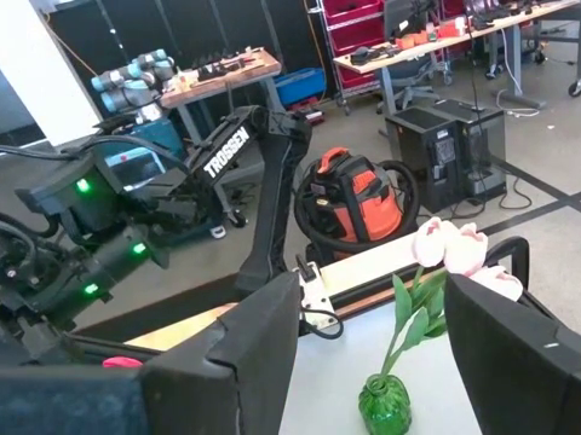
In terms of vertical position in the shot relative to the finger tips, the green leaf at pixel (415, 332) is further down.
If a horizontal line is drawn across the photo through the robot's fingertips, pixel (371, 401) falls below it.
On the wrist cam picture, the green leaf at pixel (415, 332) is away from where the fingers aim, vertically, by 17.7 cm down.
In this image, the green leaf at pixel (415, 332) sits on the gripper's right.
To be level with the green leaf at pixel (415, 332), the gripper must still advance 21.6 cm.
